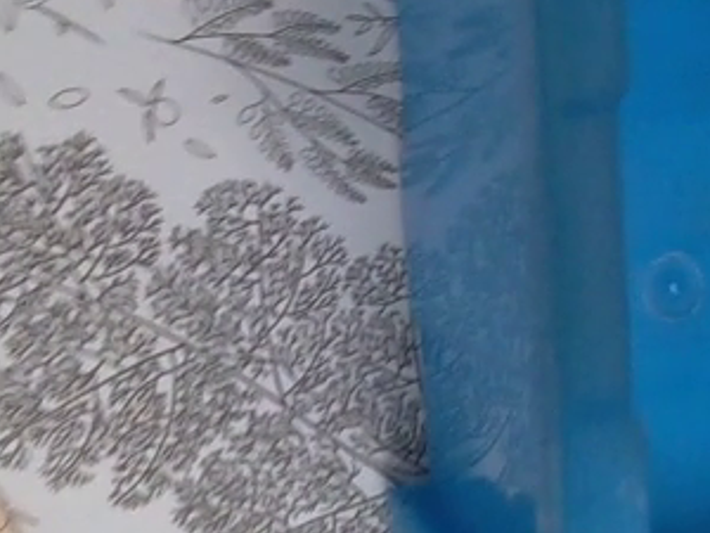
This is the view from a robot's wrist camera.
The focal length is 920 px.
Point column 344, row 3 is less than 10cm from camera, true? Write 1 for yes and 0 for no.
0
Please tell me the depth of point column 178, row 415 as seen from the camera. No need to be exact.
Somewhere near 21cm.
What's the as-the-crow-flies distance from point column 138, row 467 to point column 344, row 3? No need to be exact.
Around 11cm, point to point.
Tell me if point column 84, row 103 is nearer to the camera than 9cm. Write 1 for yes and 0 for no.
0
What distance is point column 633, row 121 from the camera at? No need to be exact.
Around 22cm.
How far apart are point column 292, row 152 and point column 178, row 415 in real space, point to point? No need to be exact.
~6cm
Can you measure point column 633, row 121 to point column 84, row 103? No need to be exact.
About 13cm apart.
